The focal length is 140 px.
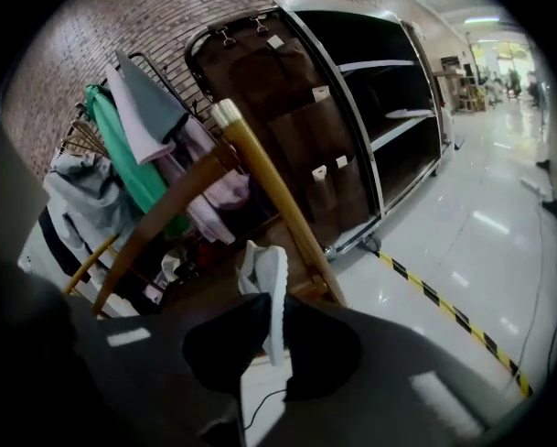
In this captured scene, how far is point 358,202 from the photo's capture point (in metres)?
0.48

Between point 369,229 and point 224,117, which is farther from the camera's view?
point 369,229

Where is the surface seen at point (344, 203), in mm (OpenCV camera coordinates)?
(243, -73, 479)

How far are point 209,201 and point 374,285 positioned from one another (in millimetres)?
755

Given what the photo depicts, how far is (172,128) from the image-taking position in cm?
26.9

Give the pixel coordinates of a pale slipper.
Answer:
(268, 277)

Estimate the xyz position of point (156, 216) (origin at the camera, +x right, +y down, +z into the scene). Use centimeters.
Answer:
(-11.8, -0.7, 10.9)

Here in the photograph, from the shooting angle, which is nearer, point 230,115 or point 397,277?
point 230,115

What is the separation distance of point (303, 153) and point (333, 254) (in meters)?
0.40

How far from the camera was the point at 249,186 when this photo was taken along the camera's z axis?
1.559ft

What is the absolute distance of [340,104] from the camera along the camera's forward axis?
31.5cm

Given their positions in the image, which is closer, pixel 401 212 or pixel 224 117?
pixel 224 117

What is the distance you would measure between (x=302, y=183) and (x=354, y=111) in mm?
280

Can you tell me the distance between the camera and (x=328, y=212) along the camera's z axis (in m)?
0.48

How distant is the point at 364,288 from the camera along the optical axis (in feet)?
1.66

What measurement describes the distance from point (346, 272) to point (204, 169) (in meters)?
0.68

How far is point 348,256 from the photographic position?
2.060 ft

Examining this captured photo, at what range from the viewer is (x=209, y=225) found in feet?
1.69
